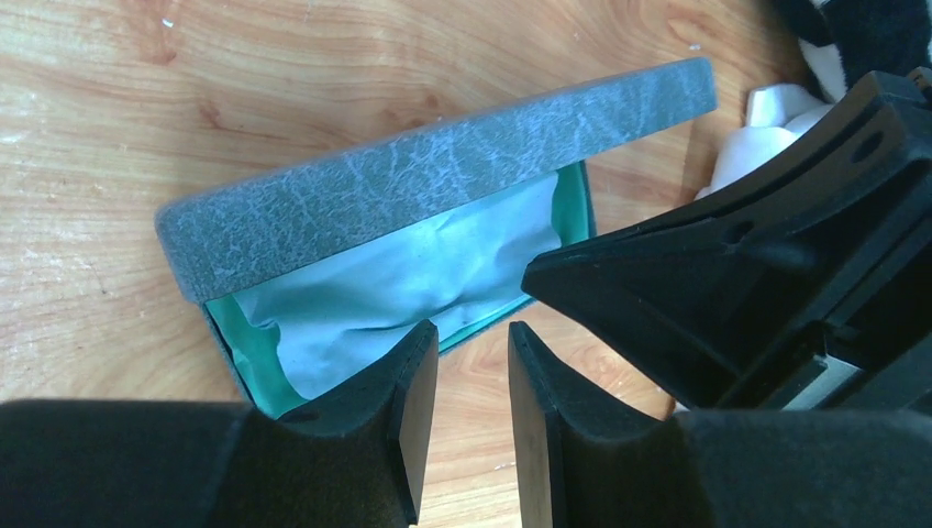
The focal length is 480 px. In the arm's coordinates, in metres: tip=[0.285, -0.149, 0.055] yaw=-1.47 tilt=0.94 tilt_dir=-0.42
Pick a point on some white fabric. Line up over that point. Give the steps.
White fabric: pixel (437, 272)
Going straight down, the gripper lands at: (411, 306)
Gap right in the picture ≈ 0.011 m
Gap up in the picture ≈ 0.013 m
Picture right, in the arm's axes = (cos(yaw), sin(yaw)) = (cos(-1.47), sin(-1.47)) = (0.101, -0.995)
Picture up, in the arm's axes = (-sin(yaw), cos(yaw)) = (0.995, 0.101)
Move = gap right * picture right + gap up * picture up = 0.011 * (0.101, -0.995) + 0.013 * (0.995, 0.101) = (0.014, -0.010) m
New position = tip + move = (0.285, -0.149) + (0.014, -0.010) = (0.299, -0.159) m
Length of the move = sqrt(0.014^2 + (-0.010)^2) = 0.017 m
Lined up to begin with (within 0.02 m)? 0.017 < 0.02, so yes
